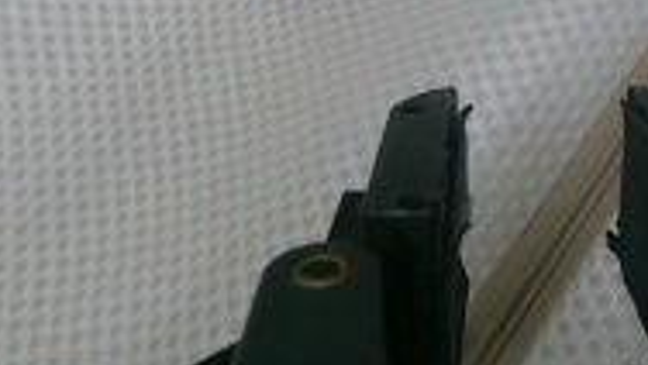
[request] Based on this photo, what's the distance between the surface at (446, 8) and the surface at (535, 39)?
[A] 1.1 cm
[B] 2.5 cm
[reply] [B] 2.5 cm
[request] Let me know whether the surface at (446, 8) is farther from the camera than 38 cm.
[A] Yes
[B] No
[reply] [B] No
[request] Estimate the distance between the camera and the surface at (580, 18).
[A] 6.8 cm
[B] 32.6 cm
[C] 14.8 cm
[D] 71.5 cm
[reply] [C] 14.8 cm
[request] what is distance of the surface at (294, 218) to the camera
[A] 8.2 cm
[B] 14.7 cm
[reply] [B] 14.7 cm
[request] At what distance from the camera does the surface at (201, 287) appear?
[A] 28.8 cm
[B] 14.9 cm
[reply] [B] 14.9 cm
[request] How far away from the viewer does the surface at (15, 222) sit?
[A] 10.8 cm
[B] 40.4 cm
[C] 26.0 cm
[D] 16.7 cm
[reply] [D] 16.7 cm
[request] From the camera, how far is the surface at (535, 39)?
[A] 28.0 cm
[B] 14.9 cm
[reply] [B] 14.9 cm
